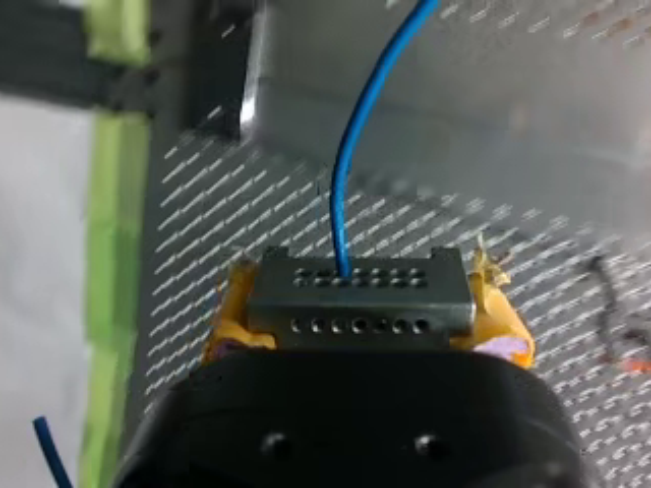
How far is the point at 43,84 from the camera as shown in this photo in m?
0.575

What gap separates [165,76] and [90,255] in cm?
19.3

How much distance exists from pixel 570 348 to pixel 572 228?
10.4 centimetres

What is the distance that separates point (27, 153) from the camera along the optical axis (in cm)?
59.4

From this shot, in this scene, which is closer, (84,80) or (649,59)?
(649,59)

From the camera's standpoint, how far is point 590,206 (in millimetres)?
445

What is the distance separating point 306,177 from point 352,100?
0.074m

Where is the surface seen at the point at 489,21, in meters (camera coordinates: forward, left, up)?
(0.434, -0.116, 0.158)

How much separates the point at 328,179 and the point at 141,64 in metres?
0.188

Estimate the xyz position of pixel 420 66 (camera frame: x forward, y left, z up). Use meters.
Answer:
(0.456, -0.070, 0.132)

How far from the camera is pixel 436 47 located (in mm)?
449

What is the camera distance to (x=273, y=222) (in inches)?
20.78

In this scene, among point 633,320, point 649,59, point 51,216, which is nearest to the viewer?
point 649,59

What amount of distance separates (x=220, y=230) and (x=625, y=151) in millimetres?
332

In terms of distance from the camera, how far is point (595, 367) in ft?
1.623

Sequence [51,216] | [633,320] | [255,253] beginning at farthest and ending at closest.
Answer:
[51,216]
[255,253]
[633,320]

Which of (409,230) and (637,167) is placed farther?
(409,230)

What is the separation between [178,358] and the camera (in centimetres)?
59.5

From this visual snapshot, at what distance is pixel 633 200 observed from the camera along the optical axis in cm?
43.5

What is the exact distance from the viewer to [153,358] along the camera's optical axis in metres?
0.606

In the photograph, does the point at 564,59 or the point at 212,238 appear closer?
the point at 564,59

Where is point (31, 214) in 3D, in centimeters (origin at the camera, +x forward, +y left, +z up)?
(61.0, 28.1, 2.8)

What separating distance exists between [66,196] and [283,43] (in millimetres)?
263
